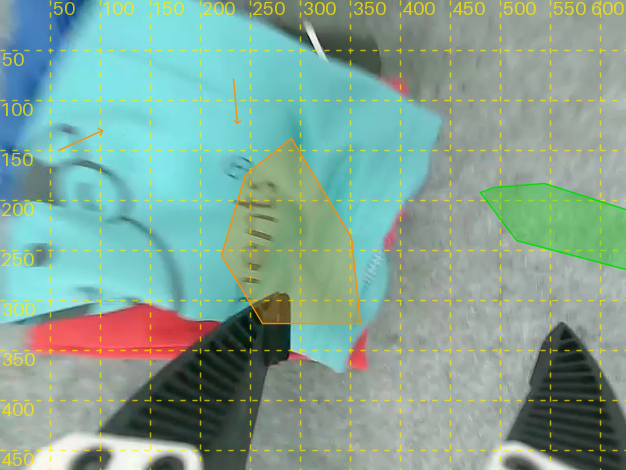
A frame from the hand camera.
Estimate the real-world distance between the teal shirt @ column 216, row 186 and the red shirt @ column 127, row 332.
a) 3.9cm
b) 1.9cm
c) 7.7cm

c)

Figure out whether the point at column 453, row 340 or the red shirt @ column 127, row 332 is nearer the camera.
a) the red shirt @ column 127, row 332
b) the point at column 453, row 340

a)

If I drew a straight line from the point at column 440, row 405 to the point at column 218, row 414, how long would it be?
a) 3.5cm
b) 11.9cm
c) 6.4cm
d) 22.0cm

d)

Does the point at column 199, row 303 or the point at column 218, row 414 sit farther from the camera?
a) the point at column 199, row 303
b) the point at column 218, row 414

a)

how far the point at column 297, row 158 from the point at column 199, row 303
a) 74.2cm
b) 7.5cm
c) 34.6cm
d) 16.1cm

b)

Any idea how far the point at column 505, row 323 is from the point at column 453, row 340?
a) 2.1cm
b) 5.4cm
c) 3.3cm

c)

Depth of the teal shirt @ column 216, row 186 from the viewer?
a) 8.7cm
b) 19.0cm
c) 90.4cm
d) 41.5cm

b)

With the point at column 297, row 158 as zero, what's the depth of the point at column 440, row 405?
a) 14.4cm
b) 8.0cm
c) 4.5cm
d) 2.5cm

b)

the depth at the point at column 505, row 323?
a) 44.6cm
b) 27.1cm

b)

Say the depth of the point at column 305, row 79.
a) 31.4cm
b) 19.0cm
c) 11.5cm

b)

